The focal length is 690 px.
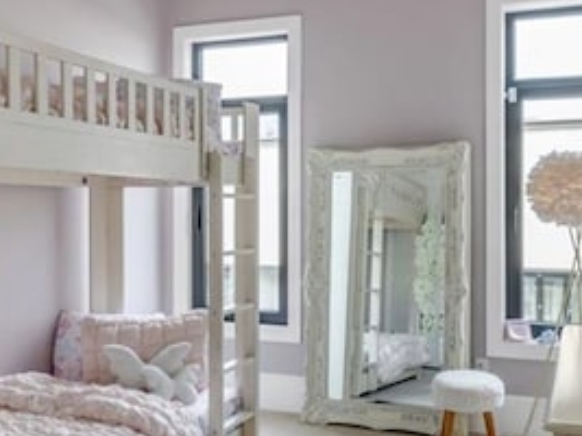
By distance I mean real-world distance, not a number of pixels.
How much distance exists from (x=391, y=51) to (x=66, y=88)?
6.93 ft

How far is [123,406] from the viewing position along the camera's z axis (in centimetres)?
303

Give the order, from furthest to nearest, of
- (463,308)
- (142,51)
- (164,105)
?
(142,51), (463,308), (164,105)

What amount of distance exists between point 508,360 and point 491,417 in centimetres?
49

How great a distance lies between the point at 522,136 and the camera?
3.88 m

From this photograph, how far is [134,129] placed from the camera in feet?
9.90

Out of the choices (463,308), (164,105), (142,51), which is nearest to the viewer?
(164,105)

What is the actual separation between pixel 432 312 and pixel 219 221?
1375 millimetres

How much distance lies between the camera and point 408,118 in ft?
13.4

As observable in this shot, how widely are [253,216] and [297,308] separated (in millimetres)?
983

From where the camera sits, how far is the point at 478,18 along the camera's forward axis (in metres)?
3.90

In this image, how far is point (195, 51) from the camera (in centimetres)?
481

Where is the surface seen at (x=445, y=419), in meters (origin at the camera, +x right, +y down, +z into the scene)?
(0.80, 1.03, 3.49)

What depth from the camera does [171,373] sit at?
11.8ft

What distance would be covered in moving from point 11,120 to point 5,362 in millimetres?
1741

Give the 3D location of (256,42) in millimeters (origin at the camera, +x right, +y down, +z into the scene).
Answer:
(-217, -1166, 4656)

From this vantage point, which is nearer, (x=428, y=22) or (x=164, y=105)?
(x=164, y=105)

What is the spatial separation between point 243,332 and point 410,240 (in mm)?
1122

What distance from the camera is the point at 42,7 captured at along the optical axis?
3.90 meters

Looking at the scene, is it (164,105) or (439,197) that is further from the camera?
(439,197)

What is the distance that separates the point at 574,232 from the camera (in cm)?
329

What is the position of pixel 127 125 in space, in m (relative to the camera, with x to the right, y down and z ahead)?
(-0.67, -0.39, 2.99)
